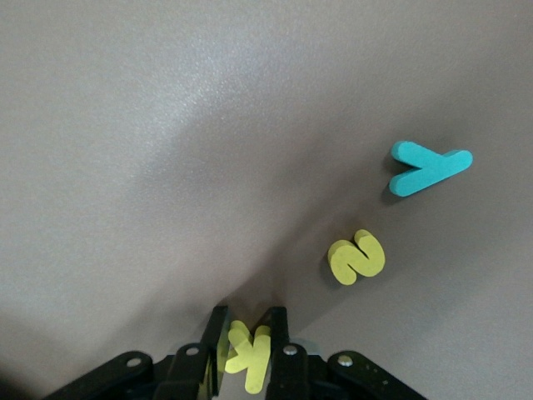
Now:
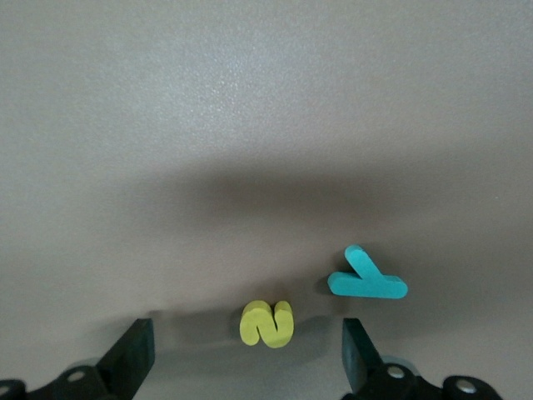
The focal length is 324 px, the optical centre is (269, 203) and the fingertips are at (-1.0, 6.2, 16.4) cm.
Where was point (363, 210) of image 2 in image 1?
[387, 105]
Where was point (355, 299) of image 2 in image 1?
[425, 192]
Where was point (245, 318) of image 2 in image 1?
[333, 262]
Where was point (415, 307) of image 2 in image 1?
[487, 169]
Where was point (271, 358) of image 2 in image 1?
[377, 288]
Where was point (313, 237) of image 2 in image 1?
[355, 156]
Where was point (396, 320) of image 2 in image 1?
[476, 191]
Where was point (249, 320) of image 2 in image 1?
[338, 261]
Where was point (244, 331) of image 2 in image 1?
[338, 274]
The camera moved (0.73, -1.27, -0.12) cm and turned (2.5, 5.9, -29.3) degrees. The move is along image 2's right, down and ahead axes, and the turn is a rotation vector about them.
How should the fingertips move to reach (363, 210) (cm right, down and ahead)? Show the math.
Match in image 1: (387, 105)
Lens distortion: small
With the camera's turn undone = (387, 105) rotated by (-2.5, -5.9, 29.3) degrees = (379, 182)
Disparity in y = 182 - 210 = -28 px
Pixels from centre = 182 - 203 = -21 px
Depth = (focal length * move down - pixels from centre * move ahead) / disparity = (324 * (-1.27) - (-21) * (-0.12)) / (-28) = (-411.48 - 2.52) / (-28) = -414 / (-28) = 14.8 cm
Right of the camera = (x - centre x) * depth / focal length = (363 - 269) * 14.8 / 324 = 4.3 cm
Down from the camera = (y - centre y) * depth / focal length = (210 - 203) * 14.8 / 324 = 0.3 cm
From the fingertips = (right, down, depth) - fingertips = (4.3, 0.3, 14.8) - (-1.0, 6.2, 16.4) = (5.3, -5.9, -1.6) cm
Is that point where the fingertips would close? no
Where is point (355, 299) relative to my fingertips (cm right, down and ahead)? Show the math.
Match in image 1: (425, 192)
Lens distortion: small
With the camera's turn undone = (425, 192) rotated by (-2.5, -5.9, 29.3) degrees = (370, 272)
Disparity in y = 272 - 299 = -27 px
Pixels from centre = 272 - 203 = 69 px
Depth = (focal length * move down - pixels from centre * move ahead) / disparity = (324 * (-1.27) - 69 * (-0.12)) / (-27) = (-411.48 - (-8.28)) / (-27) = -403.2 / (-27) = 14.9 cm
Right of the camera = (x - centre x) * depth / focal length = (355 - 269) * 14.9 / 324 = 4.0 cm
Down from the camera = (y - centre y) * depth / focal length = (299 - 203) * 14.9 / 324 = 4.4 cm
From the fingertips = (right, down, depth) - fingertips = (4.0, 4.4, 14.9) - (-1.0, 6.2, 16.4) = (5.0, -1.8, -1.5) cm
Is that point where the fingertips would close? no
